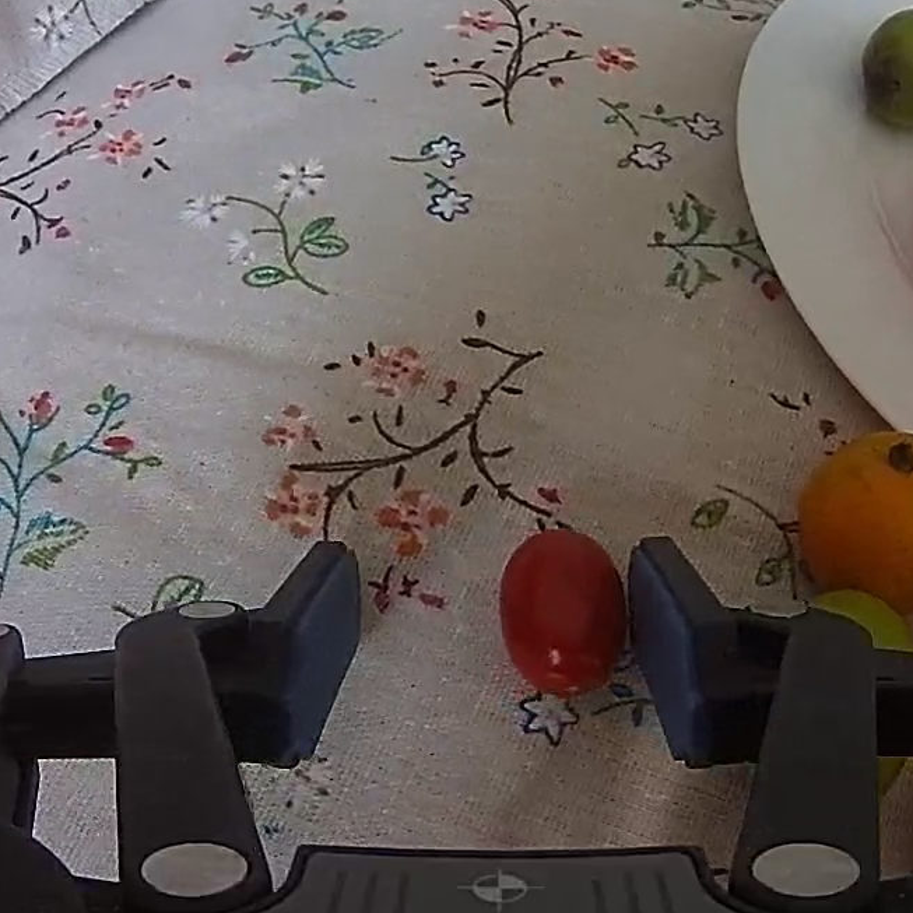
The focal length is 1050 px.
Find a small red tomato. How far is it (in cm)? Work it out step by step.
Location: (559, 582)
Endpoints: (563, 530), (563, 695)
Apparent size = 695 - 530 = 165 px
Real size ≈ 2.6 cm
Distance = focal length * real size / apparent size = 1050 * 2.6 / 165 = 16.5 cm
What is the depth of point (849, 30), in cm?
25.2
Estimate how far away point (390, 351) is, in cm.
19.8
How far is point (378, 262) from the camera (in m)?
0.211
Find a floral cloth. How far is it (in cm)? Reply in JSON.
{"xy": [264, 172], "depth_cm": 22.6}
